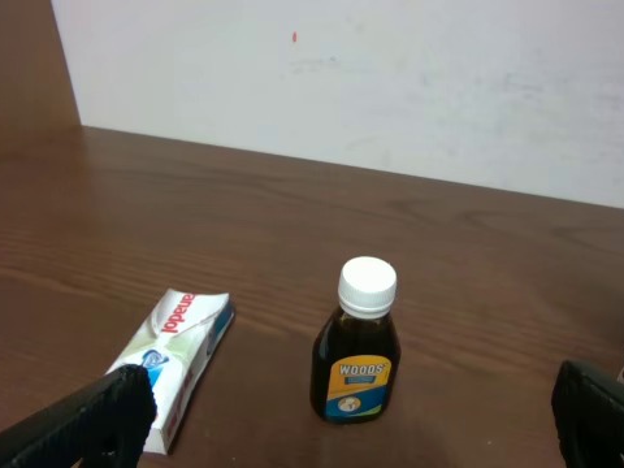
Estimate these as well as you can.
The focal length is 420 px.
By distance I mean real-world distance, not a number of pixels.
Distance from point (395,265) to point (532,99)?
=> About 293 mm, straight-line.
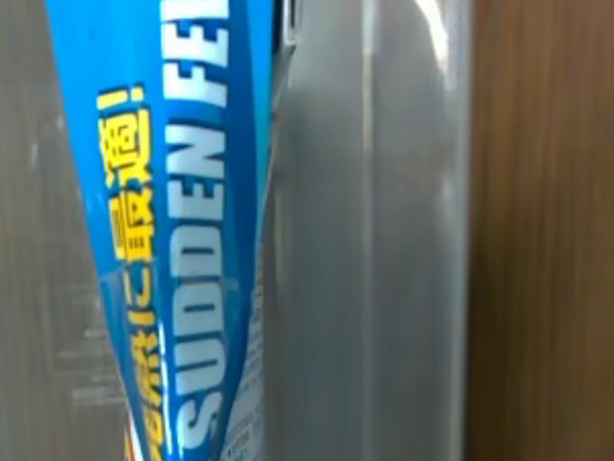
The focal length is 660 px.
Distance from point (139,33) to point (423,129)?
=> About 184 mm, straight-line.
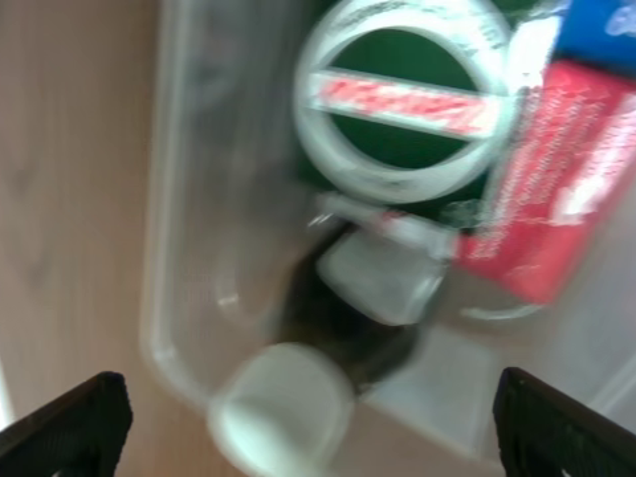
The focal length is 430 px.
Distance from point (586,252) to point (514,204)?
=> About 60 mm, straight-line.
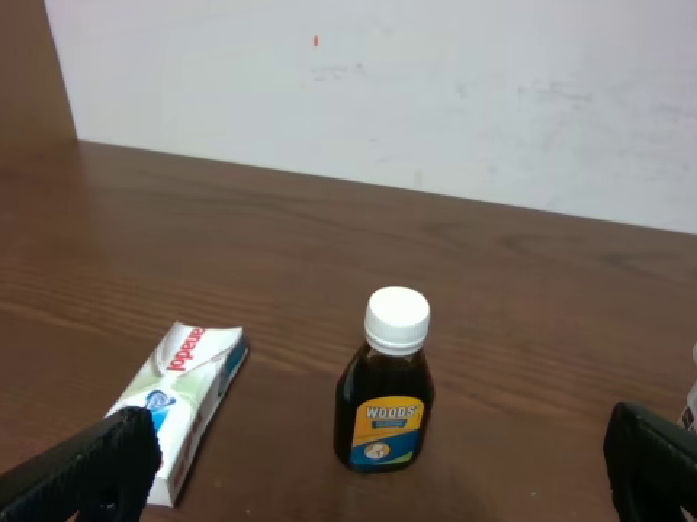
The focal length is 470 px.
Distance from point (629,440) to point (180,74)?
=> About 641 mm, straight-line.
